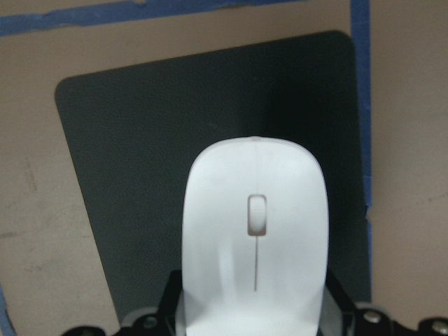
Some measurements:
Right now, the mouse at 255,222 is 4.9 cm from the gripper tips.
